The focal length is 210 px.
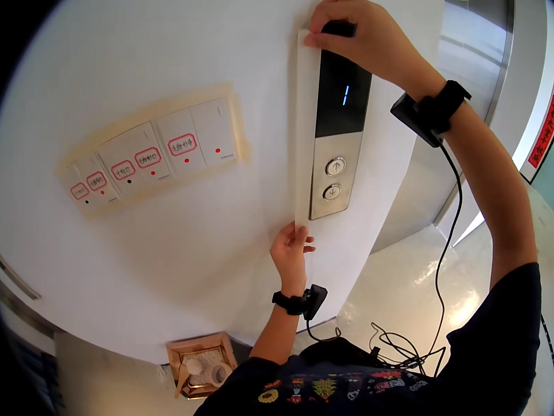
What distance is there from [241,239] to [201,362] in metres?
0.721

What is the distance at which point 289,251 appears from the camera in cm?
36.6

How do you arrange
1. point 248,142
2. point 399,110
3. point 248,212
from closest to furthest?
1. point 399,110
2. point 248,142
3. point 248,212

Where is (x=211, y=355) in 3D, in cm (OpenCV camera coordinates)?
(-30.8, 63.1, 72.9)

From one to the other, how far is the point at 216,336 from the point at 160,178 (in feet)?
2.495

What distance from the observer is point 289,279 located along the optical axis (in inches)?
13.62

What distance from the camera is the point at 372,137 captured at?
0.956 ft

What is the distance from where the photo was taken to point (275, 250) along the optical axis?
37.1cm

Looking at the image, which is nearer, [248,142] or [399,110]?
[399,110]

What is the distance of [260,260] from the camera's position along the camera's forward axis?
1.492 ft

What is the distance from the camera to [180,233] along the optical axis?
0.330 m

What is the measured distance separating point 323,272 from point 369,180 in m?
0.358

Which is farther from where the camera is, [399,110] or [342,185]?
[342,185]

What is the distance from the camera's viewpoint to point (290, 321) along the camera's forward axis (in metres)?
0.342

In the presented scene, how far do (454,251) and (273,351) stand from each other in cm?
240.6

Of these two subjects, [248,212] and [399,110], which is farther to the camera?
[248,212]

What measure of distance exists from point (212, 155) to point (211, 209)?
0.329ft

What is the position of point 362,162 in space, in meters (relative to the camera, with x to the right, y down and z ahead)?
(0.143, -0.078, 0.331)

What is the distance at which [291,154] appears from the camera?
28.2cm

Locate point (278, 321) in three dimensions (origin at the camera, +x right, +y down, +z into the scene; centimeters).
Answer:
(-0.3, 20.0, 33.8)

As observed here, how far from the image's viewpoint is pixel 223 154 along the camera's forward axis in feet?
0.817

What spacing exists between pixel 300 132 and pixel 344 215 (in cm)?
25.3

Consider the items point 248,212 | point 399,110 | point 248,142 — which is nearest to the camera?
point 399,110
